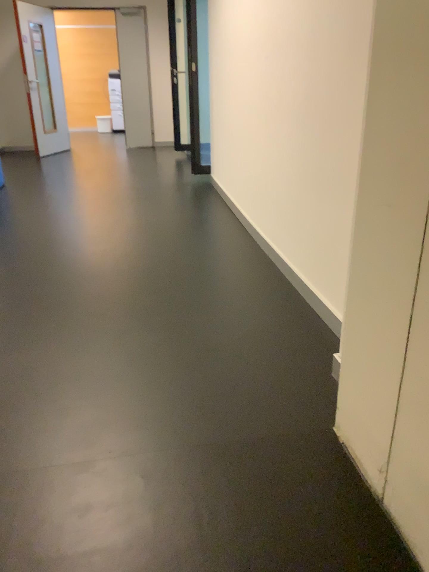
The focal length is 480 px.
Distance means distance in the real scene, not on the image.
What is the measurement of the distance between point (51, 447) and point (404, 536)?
0.93 metres

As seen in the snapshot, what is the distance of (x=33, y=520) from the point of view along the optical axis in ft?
3.68

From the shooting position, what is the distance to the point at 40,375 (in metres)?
1.69

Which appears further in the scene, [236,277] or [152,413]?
[236,277]

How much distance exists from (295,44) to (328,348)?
4.46ft

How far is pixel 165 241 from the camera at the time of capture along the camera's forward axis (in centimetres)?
311

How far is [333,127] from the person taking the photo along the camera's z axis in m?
1.77

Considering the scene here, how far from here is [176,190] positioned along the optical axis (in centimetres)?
454

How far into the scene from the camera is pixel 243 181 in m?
3.32

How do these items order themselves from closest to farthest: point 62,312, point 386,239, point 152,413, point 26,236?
point 386,239 < point 152,413 < point 62,312 < point 26,236

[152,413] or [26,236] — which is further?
[26,236]

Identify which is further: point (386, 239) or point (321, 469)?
point (321, 469)

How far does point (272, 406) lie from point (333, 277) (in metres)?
0.66

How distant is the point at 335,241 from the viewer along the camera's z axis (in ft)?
6.11

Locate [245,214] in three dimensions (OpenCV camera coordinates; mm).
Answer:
(226, -459, 3344)

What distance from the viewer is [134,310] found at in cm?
217

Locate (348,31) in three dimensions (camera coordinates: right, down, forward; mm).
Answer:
(443, -816, 1562)

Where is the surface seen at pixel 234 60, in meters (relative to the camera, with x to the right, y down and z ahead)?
(0.15, -1.57, 3.39)

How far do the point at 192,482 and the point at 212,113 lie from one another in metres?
3.77

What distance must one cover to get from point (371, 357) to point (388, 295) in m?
0.19

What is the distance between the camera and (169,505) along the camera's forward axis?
1154 millimetres

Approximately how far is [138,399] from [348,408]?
67 centimetres

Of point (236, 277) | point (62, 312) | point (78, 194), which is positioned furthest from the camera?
point (78, 194)
